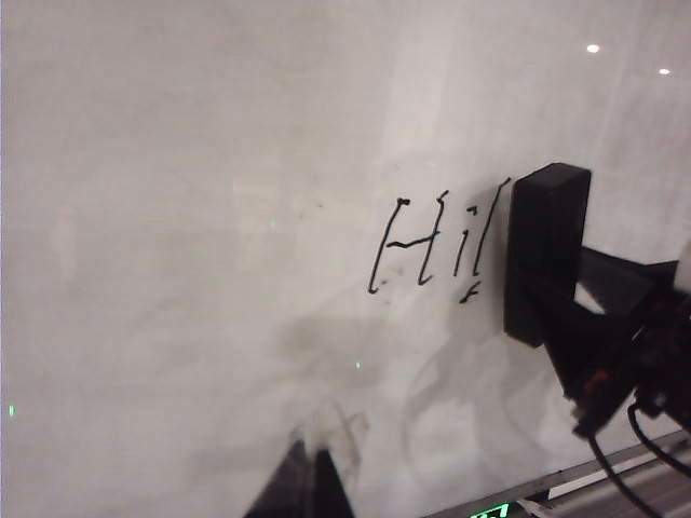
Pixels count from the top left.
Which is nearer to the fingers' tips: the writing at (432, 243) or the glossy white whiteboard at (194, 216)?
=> The glossy white whiteboard
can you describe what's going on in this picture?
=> a black block is held by a dark robotic gripper against a pale, shiny surface with black handwriting on it. there are smudges and a few small bright reflections on the surface. cables and a bit of glowing green display show near the bottom right.
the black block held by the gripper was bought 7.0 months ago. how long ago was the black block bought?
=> 7.0 months ago
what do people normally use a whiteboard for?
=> writing and drawing with dry-erase markers
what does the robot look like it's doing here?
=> it looks like it's wiping marker off a whiteboard.
